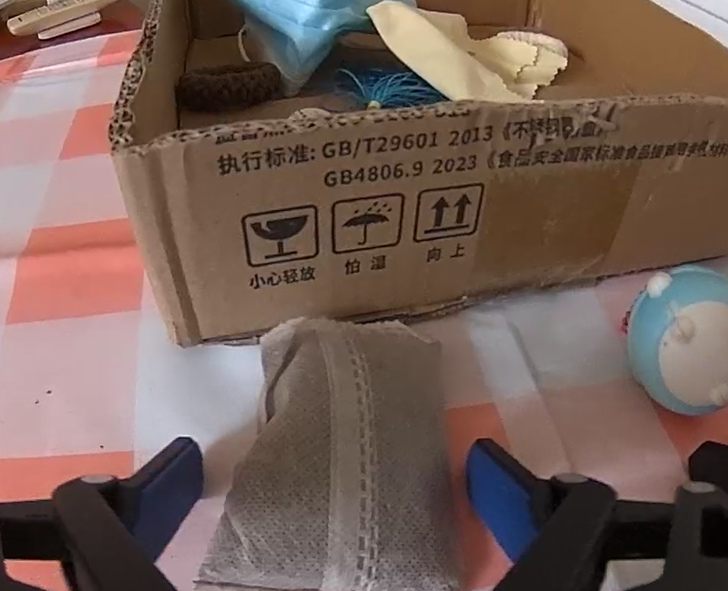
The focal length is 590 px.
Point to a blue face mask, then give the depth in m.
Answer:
(296, 19), 0.250 m

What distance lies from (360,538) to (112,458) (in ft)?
0.263

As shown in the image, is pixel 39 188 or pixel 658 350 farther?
pixel 39 188

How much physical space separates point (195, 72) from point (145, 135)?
0.120 metres

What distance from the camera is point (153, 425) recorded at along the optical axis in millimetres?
167

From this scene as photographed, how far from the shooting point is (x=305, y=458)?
0.139 m

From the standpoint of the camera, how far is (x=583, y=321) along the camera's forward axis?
0.661 ft

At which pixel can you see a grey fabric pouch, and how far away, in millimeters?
(343, 467), 138 millimeters

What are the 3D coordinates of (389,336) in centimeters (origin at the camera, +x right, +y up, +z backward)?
(0.7, -1.2, -17.2)

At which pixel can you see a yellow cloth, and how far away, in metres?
(453, 58), 0.255 metres

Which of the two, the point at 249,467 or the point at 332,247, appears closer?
the point at 249,467

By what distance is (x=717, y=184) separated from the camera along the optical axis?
0.187m

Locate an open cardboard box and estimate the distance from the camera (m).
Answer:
[500,208], 0.172 m

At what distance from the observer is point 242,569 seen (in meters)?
0.127

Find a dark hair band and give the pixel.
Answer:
(225, 86)

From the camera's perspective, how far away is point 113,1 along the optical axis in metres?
0.560

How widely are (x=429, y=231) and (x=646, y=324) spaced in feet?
0.236

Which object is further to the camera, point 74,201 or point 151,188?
point 74,201

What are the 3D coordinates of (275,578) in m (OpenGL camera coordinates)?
(-0.020, -0.067, -0.126)

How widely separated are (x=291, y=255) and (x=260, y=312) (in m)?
0.024

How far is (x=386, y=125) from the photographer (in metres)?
0.141

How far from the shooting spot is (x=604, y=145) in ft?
0.532
